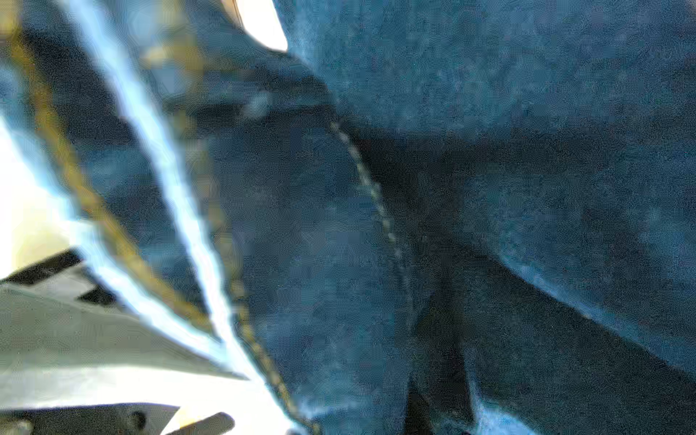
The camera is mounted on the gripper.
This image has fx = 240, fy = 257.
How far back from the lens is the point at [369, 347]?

Around 0.065 meters

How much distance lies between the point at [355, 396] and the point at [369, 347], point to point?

Around 0.011 meters

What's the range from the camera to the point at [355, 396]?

Around 0.062 meters

